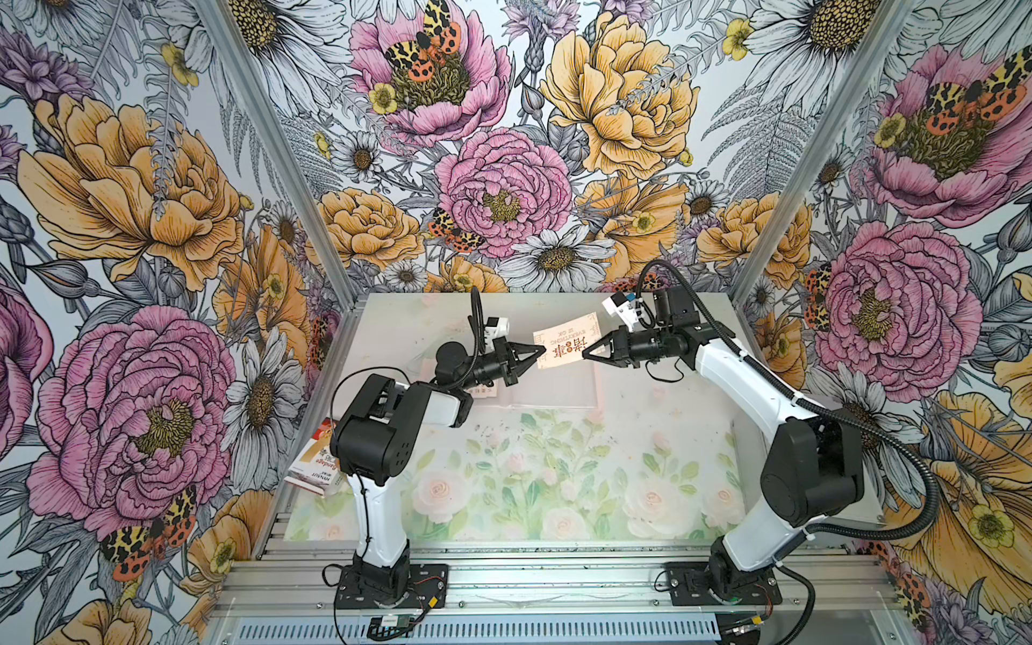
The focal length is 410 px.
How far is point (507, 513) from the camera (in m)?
0.840
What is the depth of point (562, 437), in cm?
95.1
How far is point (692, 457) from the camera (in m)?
0.923
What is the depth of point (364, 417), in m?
0.549
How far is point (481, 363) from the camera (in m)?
0.822
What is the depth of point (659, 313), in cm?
73.7
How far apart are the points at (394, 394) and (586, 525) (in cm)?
48.9
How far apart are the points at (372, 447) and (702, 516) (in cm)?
68.0
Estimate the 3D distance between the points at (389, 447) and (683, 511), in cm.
64.6
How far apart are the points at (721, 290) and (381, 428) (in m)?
1.117
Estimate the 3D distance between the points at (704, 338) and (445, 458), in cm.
60.8
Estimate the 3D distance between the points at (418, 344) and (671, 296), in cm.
70.1
